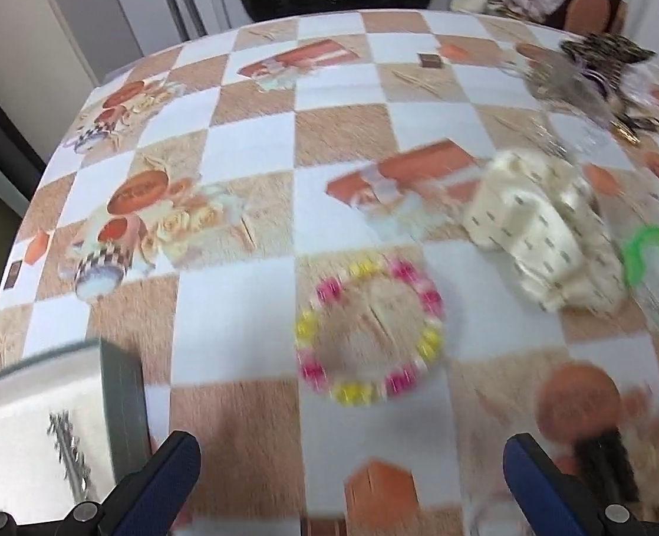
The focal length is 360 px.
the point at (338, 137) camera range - 23.4 centimetres
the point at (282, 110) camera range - 25.6 centimetres
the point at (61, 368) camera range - 15.1 centimetres
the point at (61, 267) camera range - 21.2 centimetres
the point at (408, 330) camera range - 16.3 centimetres
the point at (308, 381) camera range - 15.6 centimetres
